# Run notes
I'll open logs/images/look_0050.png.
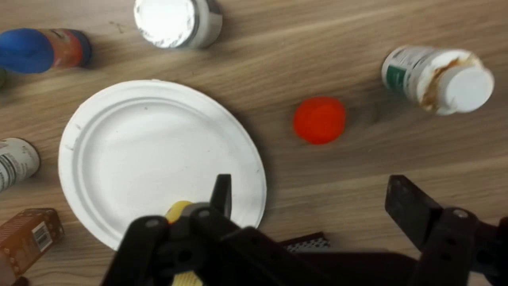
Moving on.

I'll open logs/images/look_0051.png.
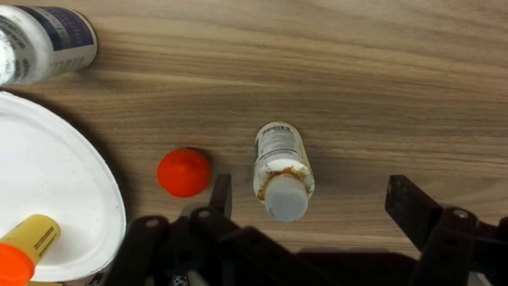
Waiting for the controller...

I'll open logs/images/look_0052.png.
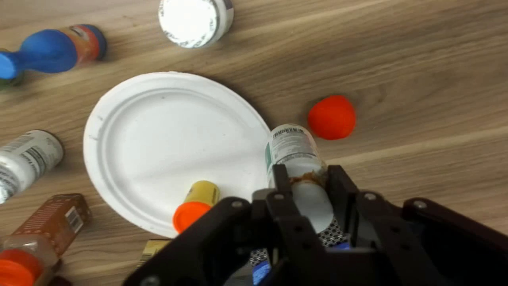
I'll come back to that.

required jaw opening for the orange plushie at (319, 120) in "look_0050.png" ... 4.4 cm.
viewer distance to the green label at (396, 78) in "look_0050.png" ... 23.1 cm.
